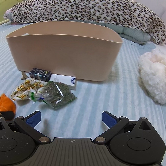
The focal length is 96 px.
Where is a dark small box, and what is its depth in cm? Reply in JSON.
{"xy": [40, 74], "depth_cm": 21.3}
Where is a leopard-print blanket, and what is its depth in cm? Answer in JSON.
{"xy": [86, 11], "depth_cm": 49.7}
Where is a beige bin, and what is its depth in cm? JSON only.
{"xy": [63, 53], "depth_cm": 18.4}
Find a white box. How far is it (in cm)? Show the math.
Pixel: (64, 80)
Edges: (49, 78), (75, 83)
Size in the image = sqrt((75 - 49)^2 + (83 - 78)^2) = 26 px
Actual size ≈ 6.1 cm
Depth = focal length * actual size / size in the image = 96 * 6.1 / 26 = 22.5 cm
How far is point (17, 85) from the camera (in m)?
0.22
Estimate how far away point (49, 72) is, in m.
0.22
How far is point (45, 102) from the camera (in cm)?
16.9
